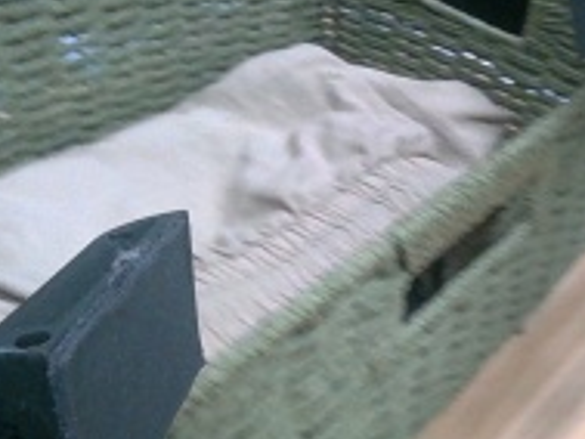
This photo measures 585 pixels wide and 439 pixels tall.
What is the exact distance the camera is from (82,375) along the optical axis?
2.80 inches

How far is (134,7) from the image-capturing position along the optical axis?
0.391 meters

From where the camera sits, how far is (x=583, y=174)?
0.913 feet

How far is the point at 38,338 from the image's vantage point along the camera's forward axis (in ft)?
0.234

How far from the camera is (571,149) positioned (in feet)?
0.818

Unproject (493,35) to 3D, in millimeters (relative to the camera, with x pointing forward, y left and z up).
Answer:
(394, -121, 111)

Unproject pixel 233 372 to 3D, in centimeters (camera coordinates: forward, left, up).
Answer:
(15.4, 1.3, -3.5)

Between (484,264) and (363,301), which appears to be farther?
(484,264)

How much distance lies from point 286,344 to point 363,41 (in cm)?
35.2

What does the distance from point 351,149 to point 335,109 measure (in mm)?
49

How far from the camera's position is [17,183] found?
1.162 ft

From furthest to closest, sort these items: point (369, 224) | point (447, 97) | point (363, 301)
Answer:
point (447, 97) > point (369, 224) > point (363, 301)

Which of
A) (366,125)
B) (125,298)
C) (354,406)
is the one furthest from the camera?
(366,125)

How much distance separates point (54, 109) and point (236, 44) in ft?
0.421

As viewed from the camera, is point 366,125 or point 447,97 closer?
point 366,125

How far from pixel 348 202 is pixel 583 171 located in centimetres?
10.6

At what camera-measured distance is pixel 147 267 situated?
0.085 metres

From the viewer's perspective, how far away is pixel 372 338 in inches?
7.79

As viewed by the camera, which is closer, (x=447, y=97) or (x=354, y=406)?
(x=354, y=406)

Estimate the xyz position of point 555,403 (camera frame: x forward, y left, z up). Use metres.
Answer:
(0.276, -0.114, -0.080)

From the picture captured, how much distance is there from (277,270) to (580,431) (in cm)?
14.4

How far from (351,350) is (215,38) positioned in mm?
299

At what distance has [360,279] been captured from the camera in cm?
17.8
